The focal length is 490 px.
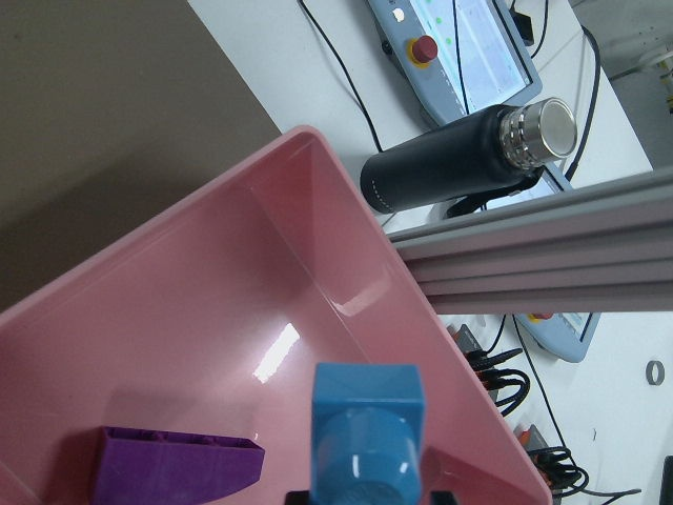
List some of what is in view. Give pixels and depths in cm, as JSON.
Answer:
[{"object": "black flask", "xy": [463, 173], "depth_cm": 43.2}, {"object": "purple block", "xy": [179, 463], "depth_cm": 28.6}]

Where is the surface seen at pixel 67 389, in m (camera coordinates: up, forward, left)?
(-0.079, 0.287, 0.158)

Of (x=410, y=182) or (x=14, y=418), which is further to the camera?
(x=410, y=182)

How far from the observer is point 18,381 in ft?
0.901

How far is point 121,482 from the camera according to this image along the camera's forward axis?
0.269m

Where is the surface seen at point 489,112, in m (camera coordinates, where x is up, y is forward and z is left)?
(0.120, 0.409, -0.127)

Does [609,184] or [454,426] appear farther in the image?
[454,426]

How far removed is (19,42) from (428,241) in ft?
0.921

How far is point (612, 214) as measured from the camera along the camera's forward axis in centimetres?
21.4

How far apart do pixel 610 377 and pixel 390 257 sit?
2.131 ft

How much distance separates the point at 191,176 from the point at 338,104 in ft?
0.851

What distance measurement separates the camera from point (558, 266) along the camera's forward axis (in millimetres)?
249

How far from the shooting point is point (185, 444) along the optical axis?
0.950ft

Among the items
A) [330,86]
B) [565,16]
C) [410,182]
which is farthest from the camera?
[565,16]

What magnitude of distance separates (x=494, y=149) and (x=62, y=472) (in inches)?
14.85

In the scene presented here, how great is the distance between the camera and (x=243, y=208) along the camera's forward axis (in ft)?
1.168

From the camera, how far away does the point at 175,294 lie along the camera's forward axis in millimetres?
325

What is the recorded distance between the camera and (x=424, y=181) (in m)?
0.473
